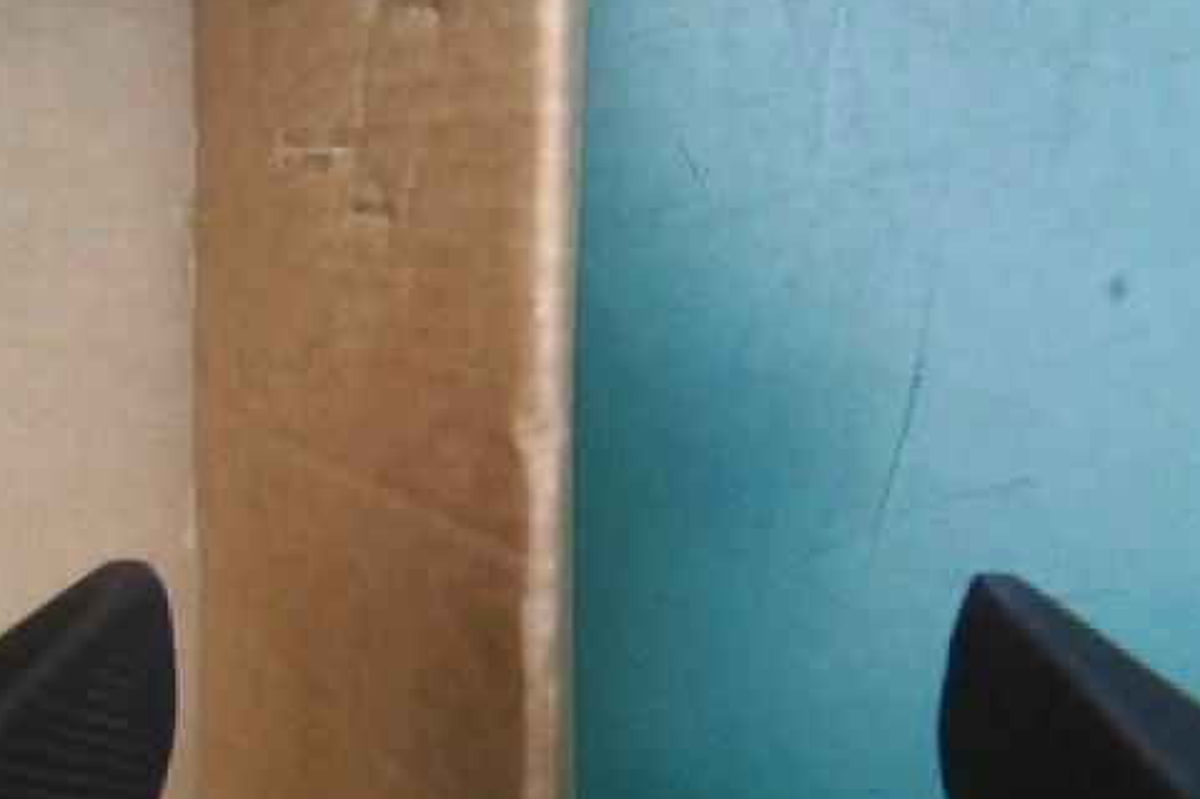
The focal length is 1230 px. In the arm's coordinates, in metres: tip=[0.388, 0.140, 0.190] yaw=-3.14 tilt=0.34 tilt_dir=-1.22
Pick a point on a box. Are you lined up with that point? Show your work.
Box: at (161, 151)
Going straight down, the gripper lands at: (616, 489)
Error right in the picture ≈ -0.082 m
Error up in the picture ≈ 0.058 m
Picture right, in the arm's axes = (cos(yaw), sin(yaw)) = (cos(-3.14), sin(-3.14)) = (-1.000, -0.002)
Picture up, in the arm's axes = (-sin(yaw), cos(yaw)) = (0.002, -1.000)
Move = error right * picture right + error up * picture up = -0.082 * (-1.000, -0.002) + 0.058 * (0.002, -1.000) = (0.082, -0.058) m
New position = tip + move = (0.388, 0.140) + (0.082, -0.058) = (0.470, 0.082) m
Distance to move = sqrt(0.082^2 + (-0.058)^2) = 0.100 m
Lined up (within 0.02 m)? 0.100 >= 0.02, so no
